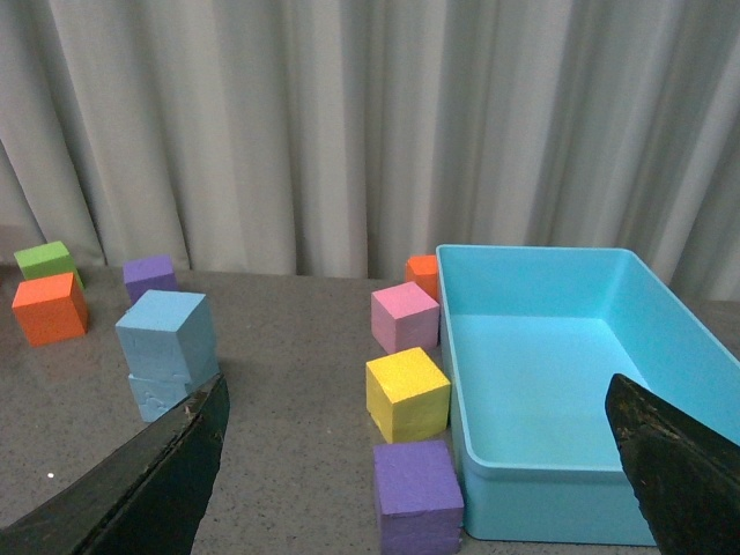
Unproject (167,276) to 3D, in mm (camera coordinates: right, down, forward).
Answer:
(-266, -8, 600)

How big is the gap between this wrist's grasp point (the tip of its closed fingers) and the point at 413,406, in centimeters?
32.5

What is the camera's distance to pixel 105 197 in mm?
677

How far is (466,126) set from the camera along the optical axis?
2.140 feet

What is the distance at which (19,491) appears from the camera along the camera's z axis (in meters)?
0.396

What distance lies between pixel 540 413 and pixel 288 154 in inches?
18.46

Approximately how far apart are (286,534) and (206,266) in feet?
1.623

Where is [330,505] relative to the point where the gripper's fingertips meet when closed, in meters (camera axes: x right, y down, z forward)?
(-0.042, 0.163, 0.281)

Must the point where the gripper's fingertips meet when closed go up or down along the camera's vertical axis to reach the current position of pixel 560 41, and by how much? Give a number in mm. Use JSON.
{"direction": "up", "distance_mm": 307}

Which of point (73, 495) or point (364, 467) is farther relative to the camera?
point (364, 467)

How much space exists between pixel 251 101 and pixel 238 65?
0.044 m

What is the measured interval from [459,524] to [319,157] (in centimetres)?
48.3

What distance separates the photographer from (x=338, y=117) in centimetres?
59.8

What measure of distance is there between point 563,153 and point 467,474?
51.1 cm

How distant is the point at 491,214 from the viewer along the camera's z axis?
2.315 feet

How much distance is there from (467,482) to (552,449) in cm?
14.3

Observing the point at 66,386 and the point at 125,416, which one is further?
the point at 66,386

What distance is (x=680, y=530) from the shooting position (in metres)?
0.079

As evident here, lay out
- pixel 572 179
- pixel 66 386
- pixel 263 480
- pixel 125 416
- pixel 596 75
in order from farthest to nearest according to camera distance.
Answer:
pixel 572 179 > pixel 596 75 > pixel 66 386 > pixel 125 416 > pixel 263 480

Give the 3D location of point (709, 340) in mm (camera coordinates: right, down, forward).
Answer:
(308, 52, 414)

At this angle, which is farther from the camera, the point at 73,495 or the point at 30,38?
the point at 30,38

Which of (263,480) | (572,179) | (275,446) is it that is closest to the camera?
(263,480)

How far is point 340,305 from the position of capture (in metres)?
0.652

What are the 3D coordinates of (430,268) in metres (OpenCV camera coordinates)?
(0.078, -0.019, 0.604)

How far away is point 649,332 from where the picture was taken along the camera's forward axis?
51.0 cm

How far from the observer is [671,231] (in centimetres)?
66.0

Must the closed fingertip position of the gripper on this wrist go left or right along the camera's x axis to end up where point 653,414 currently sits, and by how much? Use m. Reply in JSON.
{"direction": "right", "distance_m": 0.045}
